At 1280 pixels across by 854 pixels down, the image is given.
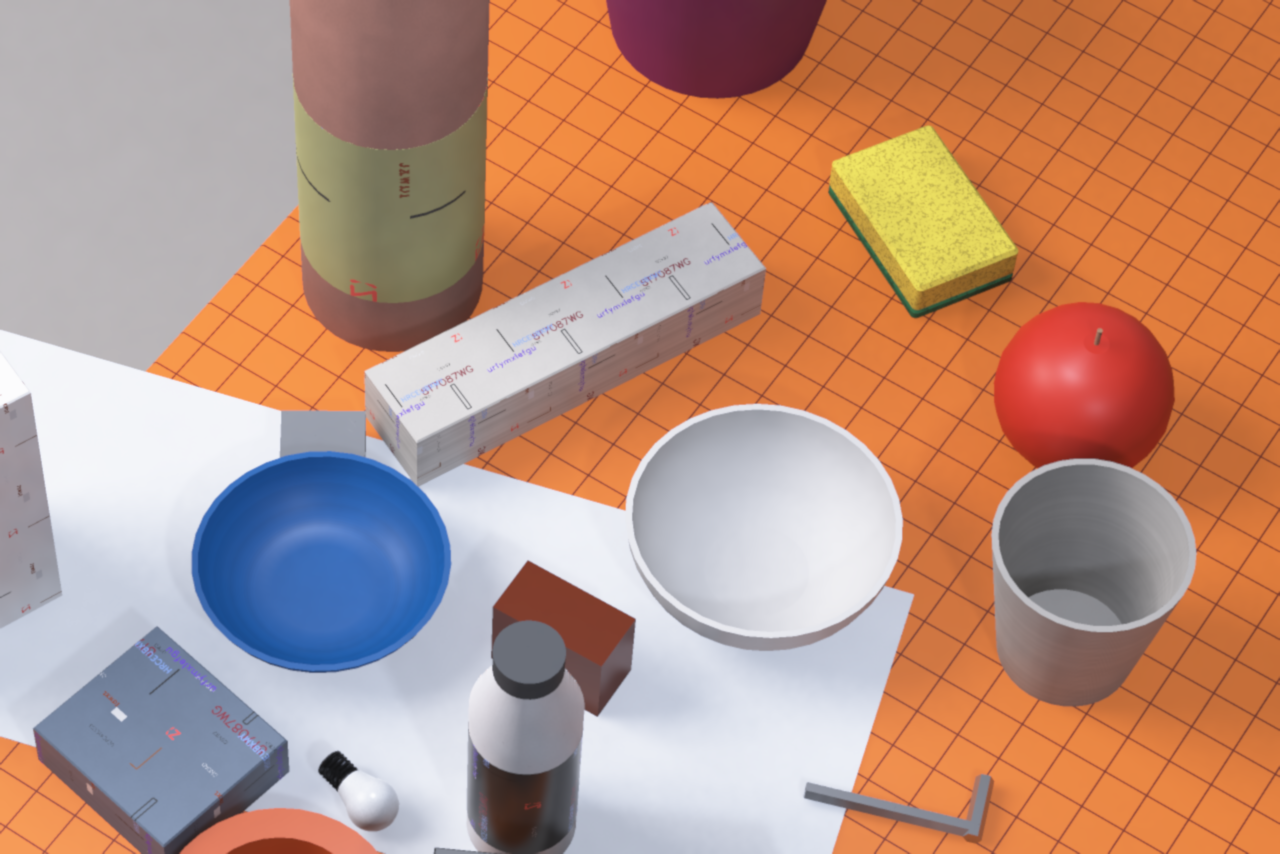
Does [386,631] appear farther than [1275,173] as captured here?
No

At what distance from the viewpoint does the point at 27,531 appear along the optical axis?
1.605m

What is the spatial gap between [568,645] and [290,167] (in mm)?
1130

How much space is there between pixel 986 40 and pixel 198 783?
0.593 m

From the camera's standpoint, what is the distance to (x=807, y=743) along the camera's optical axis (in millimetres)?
1639

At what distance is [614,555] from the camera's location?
1.690 metres

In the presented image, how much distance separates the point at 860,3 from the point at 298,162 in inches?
14.02

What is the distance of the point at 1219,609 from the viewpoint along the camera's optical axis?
5.545ft

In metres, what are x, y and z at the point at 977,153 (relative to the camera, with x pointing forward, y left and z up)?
(1.836, -0.170, 0.138)

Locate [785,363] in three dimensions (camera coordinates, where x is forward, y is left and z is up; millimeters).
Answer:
(1757, -70, 31)

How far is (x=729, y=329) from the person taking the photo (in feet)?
5.790

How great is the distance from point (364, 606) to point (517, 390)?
0.124 metres

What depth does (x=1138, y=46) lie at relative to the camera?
6.173ft

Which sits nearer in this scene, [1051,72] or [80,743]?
[80,743]

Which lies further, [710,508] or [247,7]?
[247,7]

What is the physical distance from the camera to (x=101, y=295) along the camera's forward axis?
2604 mm

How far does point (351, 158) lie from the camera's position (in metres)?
1.631
